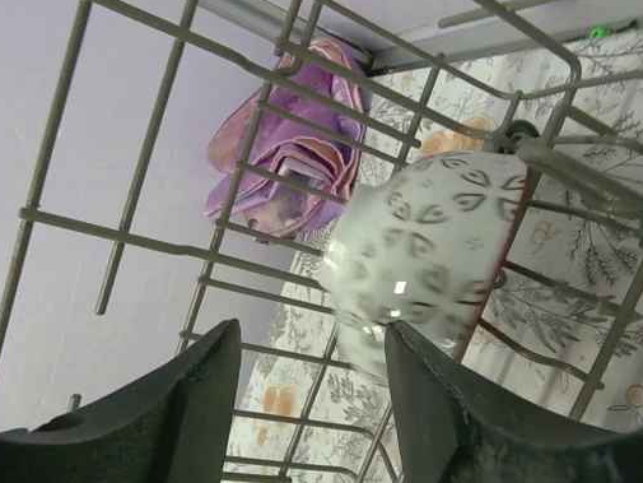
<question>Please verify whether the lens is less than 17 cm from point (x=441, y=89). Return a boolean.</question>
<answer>false</answer>
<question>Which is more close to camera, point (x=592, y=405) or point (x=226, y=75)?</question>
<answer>point (x=592, y=405)</answer>
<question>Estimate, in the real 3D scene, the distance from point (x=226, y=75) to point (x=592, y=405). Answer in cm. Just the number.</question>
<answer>49.3</answer>
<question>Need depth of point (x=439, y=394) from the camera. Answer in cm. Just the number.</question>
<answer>8.7</answer>
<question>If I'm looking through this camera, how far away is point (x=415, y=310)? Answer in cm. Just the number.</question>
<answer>16.6</answer>
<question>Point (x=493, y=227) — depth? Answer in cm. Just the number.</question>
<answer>16.0</answer>
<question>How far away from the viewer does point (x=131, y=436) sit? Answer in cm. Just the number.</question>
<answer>6.5</answer>
